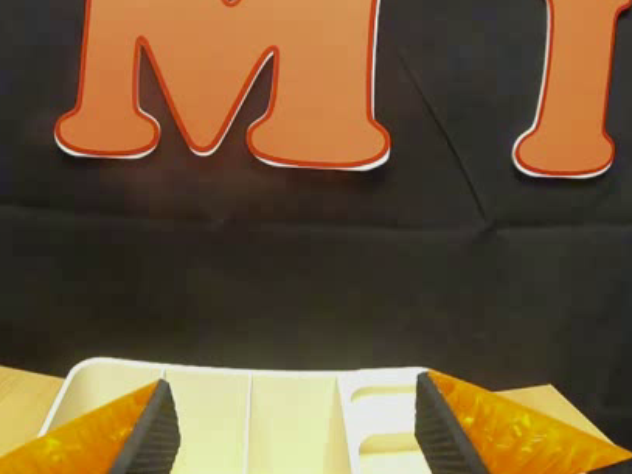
The spot at pixel (x=165, y=154) is at a depth of 19.1 in.
Going straight from the spot at pixel (x=58, y=278) to the spot at pixel (x=165, y=154) covers 9.3 in.
In the real scene, the spot at pixel (x=385, y=198) and the spot at pixel (x=261, y=128) are separated by 6.2 in, point to point.
Between the spot at pixel (x=58, y=278) and the spot at pixel (x=14, y=97), the one closer to the camera is the spot at pixel (x=14, y=97).
